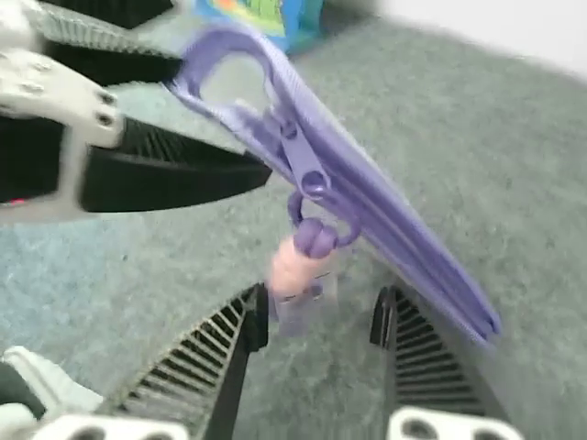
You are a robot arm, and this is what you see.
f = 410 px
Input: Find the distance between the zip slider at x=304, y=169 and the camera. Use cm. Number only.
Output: 13.4
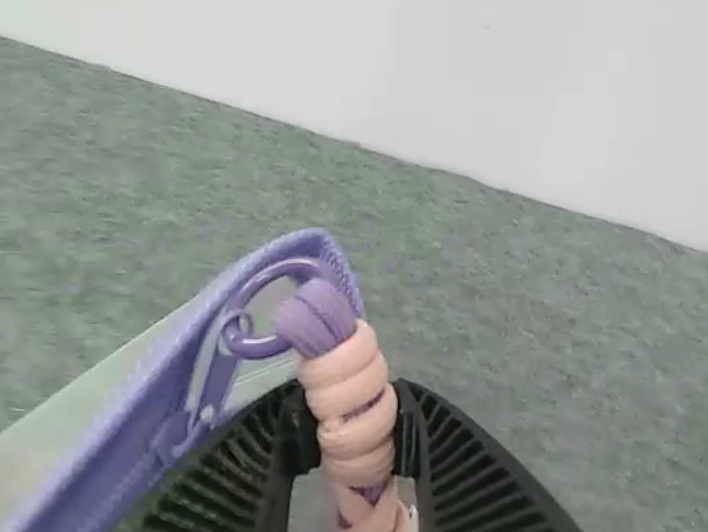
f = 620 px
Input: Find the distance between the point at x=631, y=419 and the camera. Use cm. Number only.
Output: 38.9
